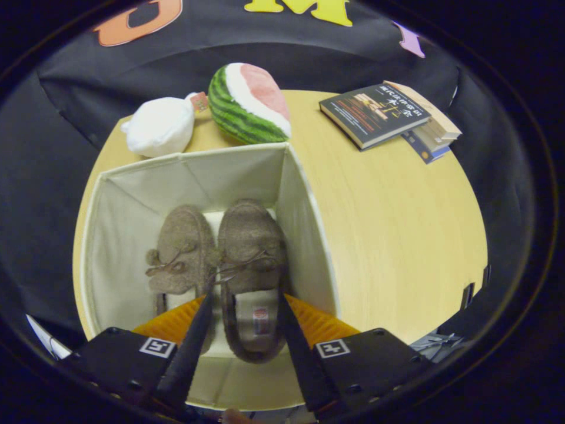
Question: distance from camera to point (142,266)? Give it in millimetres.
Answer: The depth is 180 millimetres.

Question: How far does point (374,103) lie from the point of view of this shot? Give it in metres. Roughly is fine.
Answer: Close to 0.36 metres.

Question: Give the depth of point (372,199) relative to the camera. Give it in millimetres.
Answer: I'd estimate 337 millimetres.

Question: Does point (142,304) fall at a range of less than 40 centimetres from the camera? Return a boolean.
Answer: true

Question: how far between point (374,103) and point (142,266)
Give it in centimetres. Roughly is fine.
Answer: It comes to 60 centimetres.

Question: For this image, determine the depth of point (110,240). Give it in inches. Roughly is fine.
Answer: About 5 inches from the camera.

